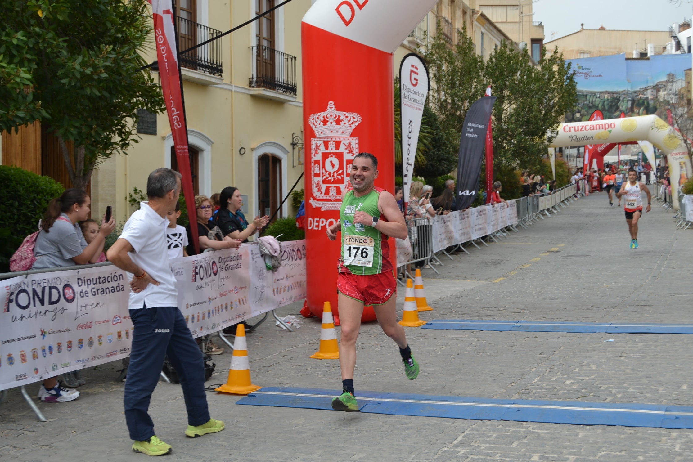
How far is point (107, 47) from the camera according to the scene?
7700mm

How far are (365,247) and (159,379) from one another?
91.4 inches

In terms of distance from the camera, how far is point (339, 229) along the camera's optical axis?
20.7ft

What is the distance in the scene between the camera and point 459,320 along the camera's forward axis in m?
9.49

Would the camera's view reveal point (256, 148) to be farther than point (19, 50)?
Yes

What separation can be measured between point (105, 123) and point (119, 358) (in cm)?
306

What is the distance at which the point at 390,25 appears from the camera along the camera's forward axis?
9.13 meters

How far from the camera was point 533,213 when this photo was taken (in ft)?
95.3

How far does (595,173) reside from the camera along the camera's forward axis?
56.5 metres

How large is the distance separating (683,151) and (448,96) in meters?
12.2

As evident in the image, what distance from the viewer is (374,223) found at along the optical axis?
5555 millimetres

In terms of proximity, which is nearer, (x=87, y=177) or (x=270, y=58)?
(x=87, y=177)

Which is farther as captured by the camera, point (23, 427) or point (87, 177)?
point (87, 177)

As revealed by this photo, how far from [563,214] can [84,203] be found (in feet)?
97.1

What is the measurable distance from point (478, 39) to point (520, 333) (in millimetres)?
38156

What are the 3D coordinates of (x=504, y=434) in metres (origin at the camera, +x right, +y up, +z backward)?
(1.03, -1.33, -4.79)

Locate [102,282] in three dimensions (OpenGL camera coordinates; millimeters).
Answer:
(-2089, -439, -6301)

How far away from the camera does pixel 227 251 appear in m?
8.13

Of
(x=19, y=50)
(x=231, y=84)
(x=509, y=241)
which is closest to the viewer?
(x=19, y=50)

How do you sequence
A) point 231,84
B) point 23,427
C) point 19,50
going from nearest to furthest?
point 23,427, point 19,50, point 231,84

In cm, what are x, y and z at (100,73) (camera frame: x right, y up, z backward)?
(-251, 160, -749)

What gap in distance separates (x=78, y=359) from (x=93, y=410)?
1.67ft

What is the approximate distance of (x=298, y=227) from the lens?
11368 mm
